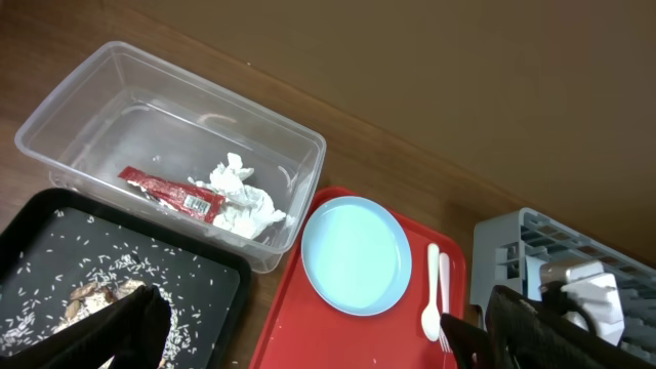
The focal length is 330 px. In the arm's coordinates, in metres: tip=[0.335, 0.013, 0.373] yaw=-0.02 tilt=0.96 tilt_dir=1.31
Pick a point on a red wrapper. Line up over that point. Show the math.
Red wrapper: pixel (192, 200)
Spot straight below the gripper: (225, 338)
Offset right in the picture ≈ -0.068 m
Offset up in the picture ≈ 0.166 m
Picture right, in the arm's axes = (cos(yaw), sin(yaw)) = (cos(-0.02), sin(-0.02)) = (1.000, -0.020)
Picture up, in the arm's axes = (-sin(yaw), cos(yaw)) = (0.020, 1.000)
Move = offset right · picture right + offset up · picture up = -0.068 · (1.000, -0.020) + 0.166 · (0.020, 1.000) = (-0.065, 0.167) m
New position = tip + move = (0.335, 0.013) + (-0.065, 0.167) = (0.270, 0.180) m
Length of the move = √((-0.065)² + 0.167²) = 0.179 m
Lined up already (within 0.02 m)? 0.179 ≥ 0.02, so no
